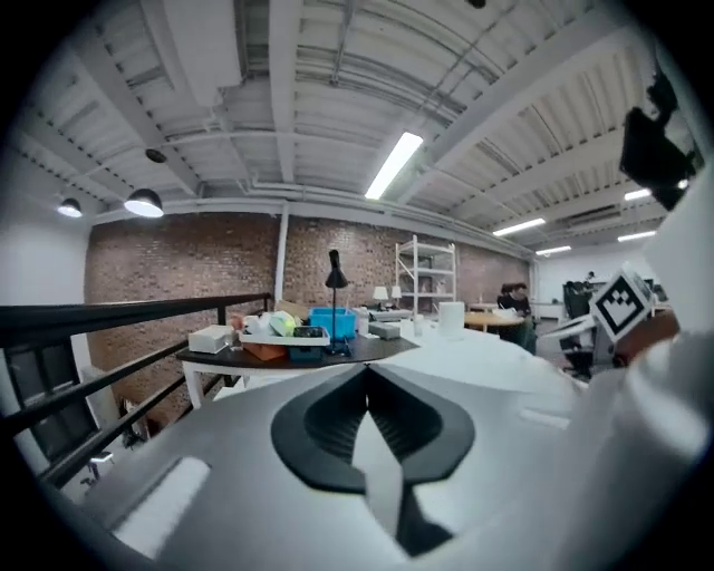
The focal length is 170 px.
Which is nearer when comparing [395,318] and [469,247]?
[395,318]

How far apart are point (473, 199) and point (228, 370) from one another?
4267mm

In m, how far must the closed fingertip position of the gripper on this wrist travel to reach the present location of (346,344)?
0.781

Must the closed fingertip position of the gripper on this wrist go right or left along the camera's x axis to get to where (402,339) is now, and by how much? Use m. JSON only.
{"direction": "right", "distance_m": 0.241}

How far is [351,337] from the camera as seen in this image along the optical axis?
3.489 feet

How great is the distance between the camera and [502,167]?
1.929 m

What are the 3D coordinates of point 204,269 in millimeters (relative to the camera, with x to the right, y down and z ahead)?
(-2742, -219, 2311)

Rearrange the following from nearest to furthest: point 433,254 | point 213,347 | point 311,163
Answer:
1. point 213,347
2. point 311,163
3. point 433,254

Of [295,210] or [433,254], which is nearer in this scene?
[295,210]

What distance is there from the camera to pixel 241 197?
2.391m

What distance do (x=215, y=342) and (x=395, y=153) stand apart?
2.005 metres

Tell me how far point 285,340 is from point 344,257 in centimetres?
250.7

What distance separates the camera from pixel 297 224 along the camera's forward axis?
2832mm

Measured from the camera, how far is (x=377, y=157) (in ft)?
7.074

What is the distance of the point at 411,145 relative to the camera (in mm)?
1291

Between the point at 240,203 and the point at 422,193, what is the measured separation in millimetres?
3403

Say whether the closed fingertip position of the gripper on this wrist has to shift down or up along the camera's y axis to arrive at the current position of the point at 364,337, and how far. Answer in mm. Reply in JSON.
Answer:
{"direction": "down", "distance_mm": 310}

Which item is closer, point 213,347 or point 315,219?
point 213,347

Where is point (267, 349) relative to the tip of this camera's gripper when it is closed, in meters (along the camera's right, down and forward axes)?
(-0.405, 0.230, 0.514)

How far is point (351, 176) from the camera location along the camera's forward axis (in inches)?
103.16

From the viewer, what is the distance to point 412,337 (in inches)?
40.92

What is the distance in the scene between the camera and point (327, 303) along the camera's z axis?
288.1 centimetres

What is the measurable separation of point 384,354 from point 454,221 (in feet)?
11.526

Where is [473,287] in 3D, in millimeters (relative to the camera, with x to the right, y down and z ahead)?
(2922, 141, 3985)

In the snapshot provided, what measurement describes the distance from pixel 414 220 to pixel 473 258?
2.070 m

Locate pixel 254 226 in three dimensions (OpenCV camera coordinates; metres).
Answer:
(-1.892, -0.970, 2.612)

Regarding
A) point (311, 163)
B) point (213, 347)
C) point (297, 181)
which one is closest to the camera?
point (213, 347)
